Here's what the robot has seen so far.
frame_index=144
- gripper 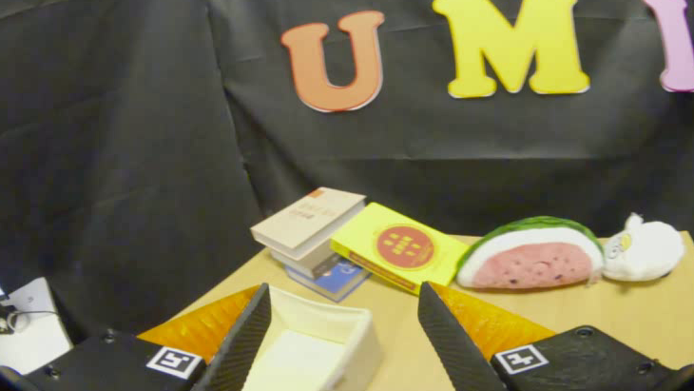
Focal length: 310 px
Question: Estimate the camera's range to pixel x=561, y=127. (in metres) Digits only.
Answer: 0.591

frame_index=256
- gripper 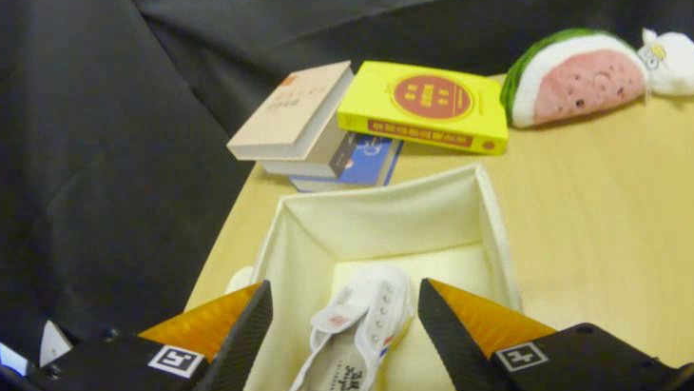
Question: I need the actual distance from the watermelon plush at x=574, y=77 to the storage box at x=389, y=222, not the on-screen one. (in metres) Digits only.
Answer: 0.380

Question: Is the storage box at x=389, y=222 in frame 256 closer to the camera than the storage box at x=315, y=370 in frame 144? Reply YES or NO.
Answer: YES

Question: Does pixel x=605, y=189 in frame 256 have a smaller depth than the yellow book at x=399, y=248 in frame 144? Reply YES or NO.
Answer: YES

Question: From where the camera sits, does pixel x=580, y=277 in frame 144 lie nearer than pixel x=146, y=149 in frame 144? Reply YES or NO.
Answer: YES

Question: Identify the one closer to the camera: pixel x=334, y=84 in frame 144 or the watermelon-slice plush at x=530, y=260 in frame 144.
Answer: watermelon-slice plush at x=530, y=260 in frame 144

